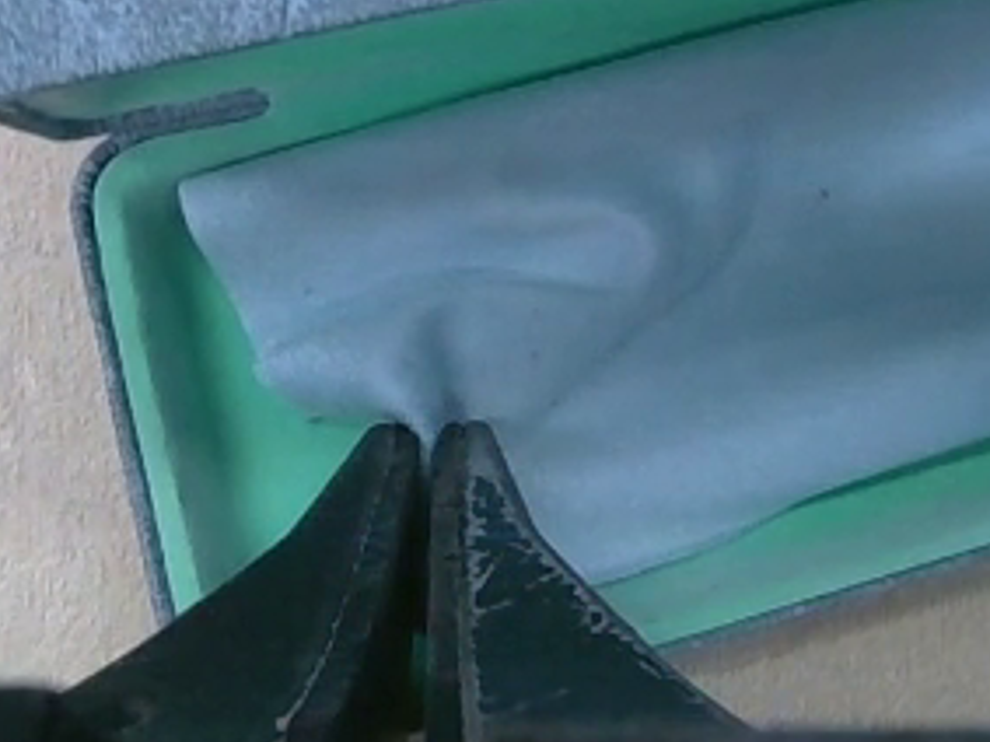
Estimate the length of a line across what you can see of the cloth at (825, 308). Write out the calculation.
Real size ≈ 5.3 cm
Opposite edges: (755, 25), (867, 473)
Size in the image = sqrt((867 - 755)^2 + (473 - 25)^2) = 462 px
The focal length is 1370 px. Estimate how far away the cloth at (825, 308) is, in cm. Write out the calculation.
Depth = focal length * real size / size in the image = 1370 * 5.3 / 462 = 15.7 cm
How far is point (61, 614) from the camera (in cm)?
14.7
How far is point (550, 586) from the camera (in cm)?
9.8
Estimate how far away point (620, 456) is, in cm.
15.6
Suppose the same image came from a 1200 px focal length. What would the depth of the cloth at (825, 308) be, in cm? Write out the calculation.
Depth = focal length * real size / size in the image = 1200 * 5.3 / 462 = 13.8 cm
